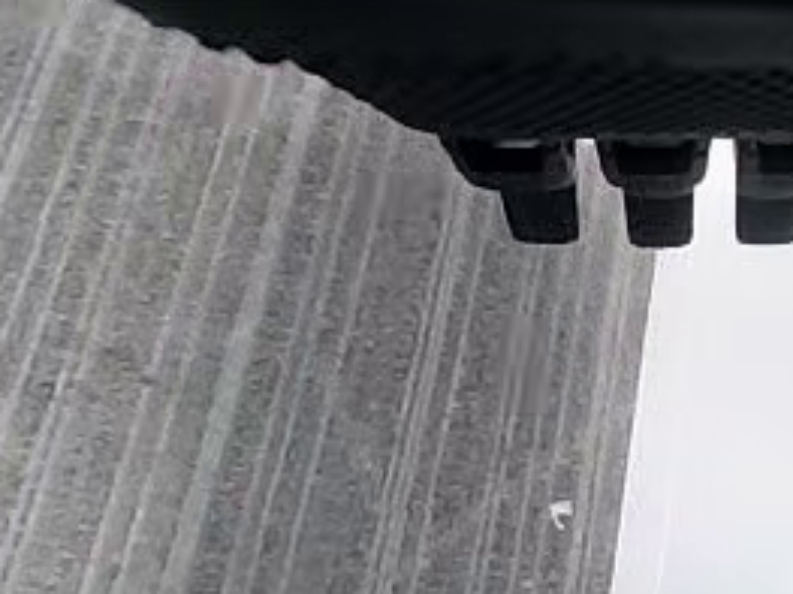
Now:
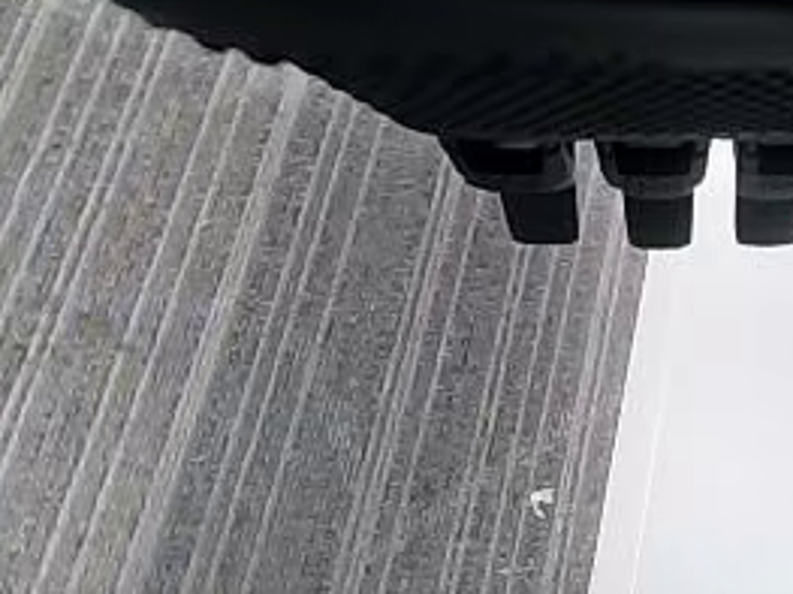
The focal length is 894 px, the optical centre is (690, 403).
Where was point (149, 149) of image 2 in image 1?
[164, 184]
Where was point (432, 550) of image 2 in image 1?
[456, 566]
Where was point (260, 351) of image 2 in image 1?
[282, 378]
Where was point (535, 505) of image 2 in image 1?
[554, 517]
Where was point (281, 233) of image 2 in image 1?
[297, 261]
